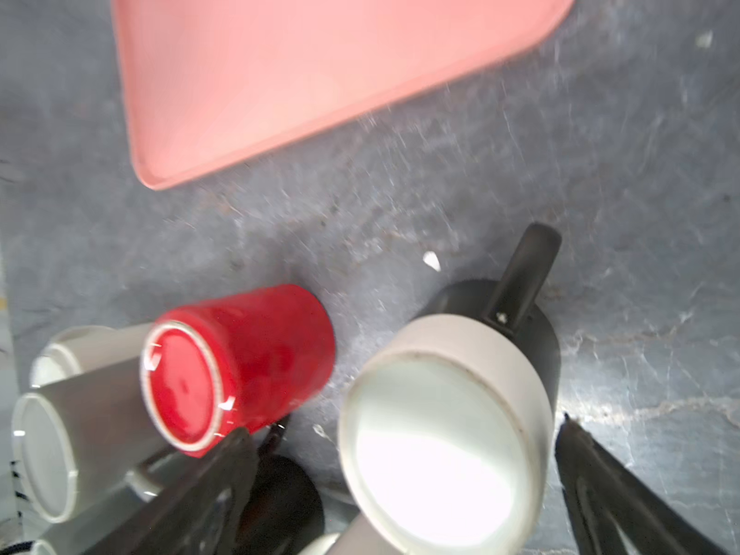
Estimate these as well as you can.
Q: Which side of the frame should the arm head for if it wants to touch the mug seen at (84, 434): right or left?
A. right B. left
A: B
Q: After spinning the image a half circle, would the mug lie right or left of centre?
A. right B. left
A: A
